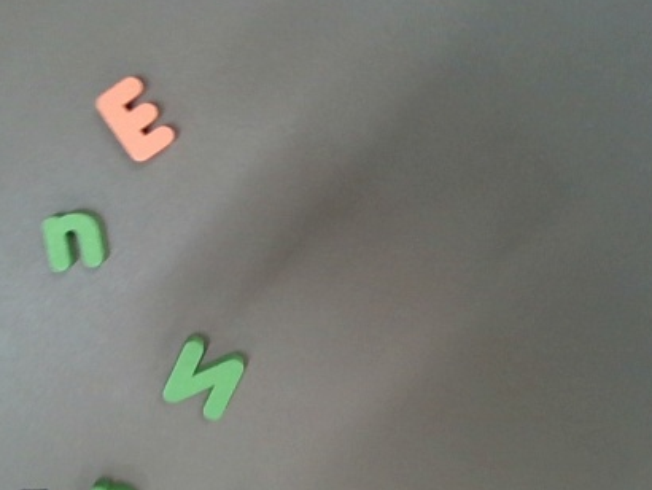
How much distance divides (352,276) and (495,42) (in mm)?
119

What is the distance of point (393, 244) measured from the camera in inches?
11.28

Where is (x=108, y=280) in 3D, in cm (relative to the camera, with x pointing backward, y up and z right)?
(-27.1, -1.6, -9.8)

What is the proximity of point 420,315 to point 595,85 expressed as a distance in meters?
0.128

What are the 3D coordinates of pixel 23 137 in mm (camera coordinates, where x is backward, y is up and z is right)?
(-257, 46, -130)

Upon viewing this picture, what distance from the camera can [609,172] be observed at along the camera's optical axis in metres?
0.296

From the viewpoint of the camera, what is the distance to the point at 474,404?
30.4 cm

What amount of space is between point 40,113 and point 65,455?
159 millimetres

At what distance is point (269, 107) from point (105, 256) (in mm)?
97

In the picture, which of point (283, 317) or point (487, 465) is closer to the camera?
point (283, 317)

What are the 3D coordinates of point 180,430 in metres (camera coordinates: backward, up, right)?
(-0.285, -0.089, -0.070)

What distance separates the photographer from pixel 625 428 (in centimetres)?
31.7

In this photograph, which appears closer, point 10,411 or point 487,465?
point 10,411

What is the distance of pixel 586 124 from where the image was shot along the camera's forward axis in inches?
11.47

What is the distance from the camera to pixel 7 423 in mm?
273

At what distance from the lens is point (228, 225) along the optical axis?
0.901 ft

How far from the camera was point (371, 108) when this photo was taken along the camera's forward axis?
277mm

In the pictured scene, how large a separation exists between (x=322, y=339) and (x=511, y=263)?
0.312 ft

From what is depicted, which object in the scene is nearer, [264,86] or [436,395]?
[264,86]

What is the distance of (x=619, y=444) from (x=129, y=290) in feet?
0.838

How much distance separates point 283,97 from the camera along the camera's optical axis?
27.1cm
